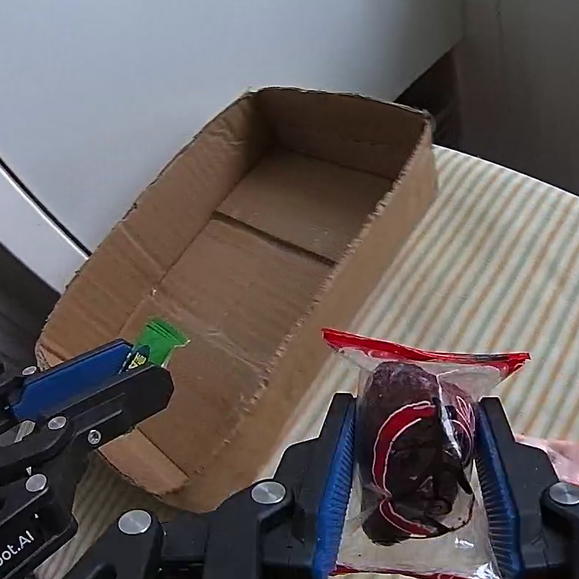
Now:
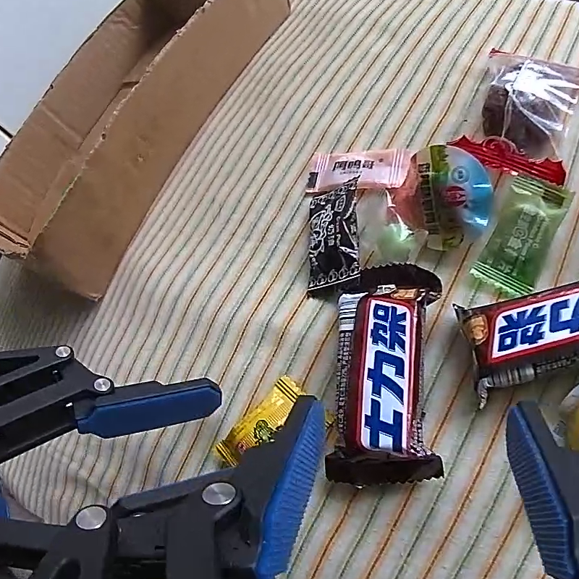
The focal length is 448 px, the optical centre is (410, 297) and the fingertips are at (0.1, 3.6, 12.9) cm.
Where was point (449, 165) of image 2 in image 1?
out of view
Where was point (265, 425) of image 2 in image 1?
out of view
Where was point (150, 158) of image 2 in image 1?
[299, 385]
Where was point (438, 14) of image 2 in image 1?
out of view
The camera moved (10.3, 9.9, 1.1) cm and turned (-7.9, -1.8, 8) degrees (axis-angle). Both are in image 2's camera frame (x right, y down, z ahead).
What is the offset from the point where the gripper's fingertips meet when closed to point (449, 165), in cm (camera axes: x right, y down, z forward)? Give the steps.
In image 1: out of view, so can't triangulate
Depth ≈ 16.5 cm
Right of the camera ≈ 1.5 cm
Down from the camera ≈ -5.0 cm
Offset = (right, down, depth) − fingertips = (1.5, -5.0, 16.5) − (0.1, 3.6, 12.9) = (1.4, -8.6, 3.6) cm
Would closing now pinch that exact spot? no
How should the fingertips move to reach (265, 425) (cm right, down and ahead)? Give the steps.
In image 1: out of view, so can't triangulate
Depth ≈ 15.6 cm
Right of the camera ≈ -5.4 cm
Down from the camera ≈ 4.8 cm
Offset = (right, down, depth) − fingertips = (-5.4, 4.8, 15.6) − (0.1, 3.6, 12.9) = (-5.5, 1.2, 2.7) cm
Would closing now pinch that exact spot? no
